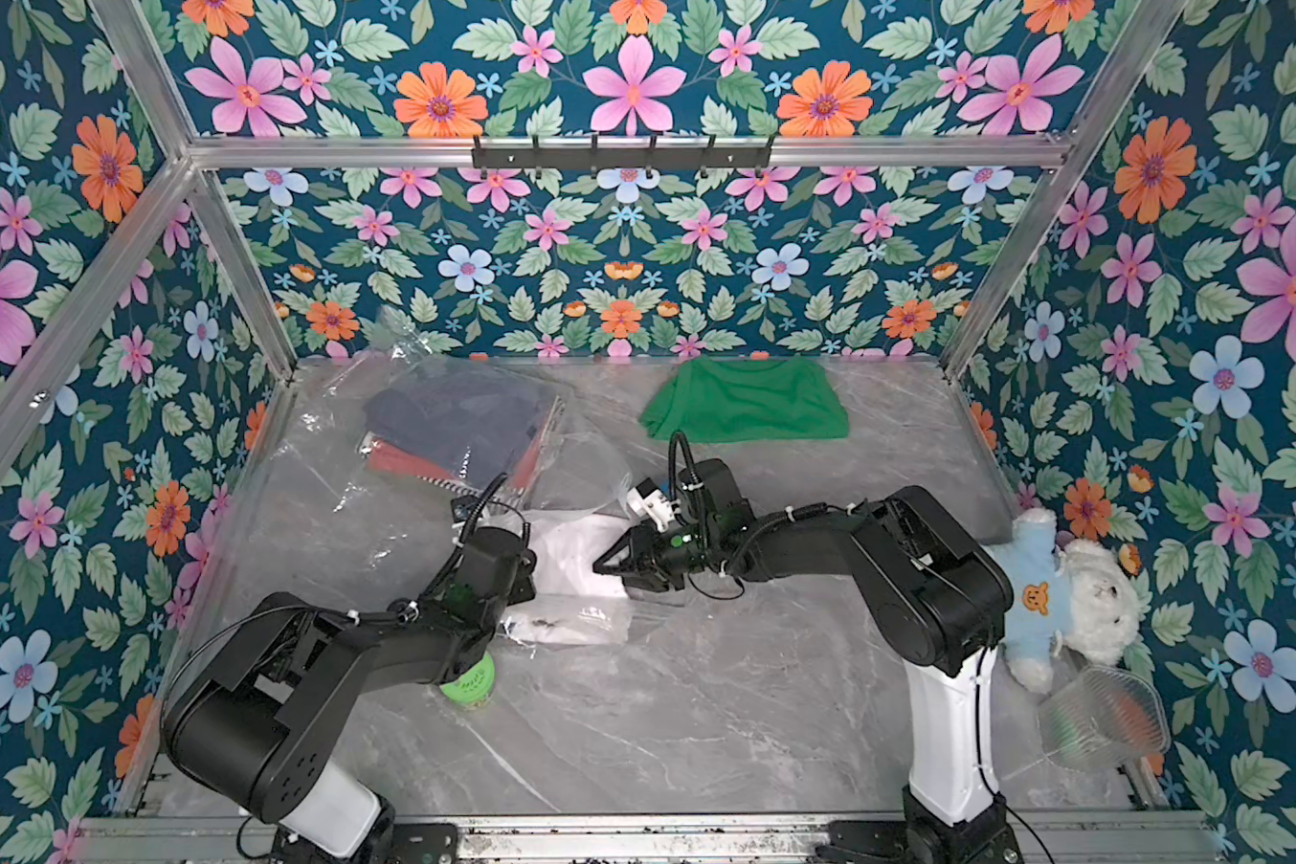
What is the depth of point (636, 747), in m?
0.831
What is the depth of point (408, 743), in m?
0.833
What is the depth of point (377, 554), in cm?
97.8
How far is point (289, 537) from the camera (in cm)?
100.5
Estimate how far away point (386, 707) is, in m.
0.863
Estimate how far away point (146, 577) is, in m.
0.903
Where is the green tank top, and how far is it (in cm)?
(705, 406), 113.1 cm
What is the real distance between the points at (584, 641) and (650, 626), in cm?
9.1
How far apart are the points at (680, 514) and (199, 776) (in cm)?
61.7
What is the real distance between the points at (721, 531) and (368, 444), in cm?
53.8
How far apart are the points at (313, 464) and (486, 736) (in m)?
0.501
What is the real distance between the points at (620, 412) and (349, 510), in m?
0.450
